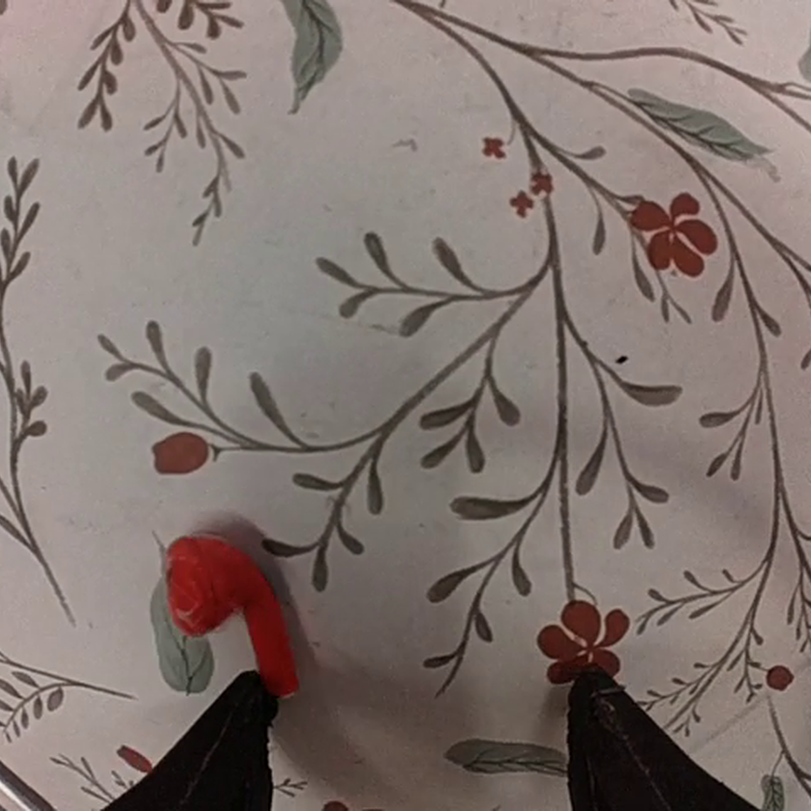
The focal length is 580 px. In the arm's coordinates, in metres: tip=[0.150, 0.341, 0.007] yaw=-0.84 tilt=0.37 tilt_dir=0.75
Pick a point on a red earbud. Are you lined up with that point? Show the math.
Red earbud: at (212, 582)
Going straight down, the gripper lands at: (418, 694)
Gap right in the image ≈ -0.033 m
Gap up in the image ≈ 0.025 m
Image right, in the arm's axes = (cos(yaw), sin(yaw)) = (cos(-0.84), sin(-0.84)) = (0.667, -0.745)
Image up, in the arm's axes = (-sin(yaw), cos(yaw)) = (0.745, 0.667)
Move = gap right × image right + gap up × image up = -0.033 × (0.667, -0.745) + 0.025 × (0.745, 0.667) = (-0.003, 0.041) m
New position = tip + move = (0.150, 0.341) + (-0.003, 0.041) = (0.147, 0.382) m
Length of the move = √((-0.003)² + 0.041²) = 0.041 m
Lined up (within 0.02 m)? 0.041 ≥ 0.02, so no
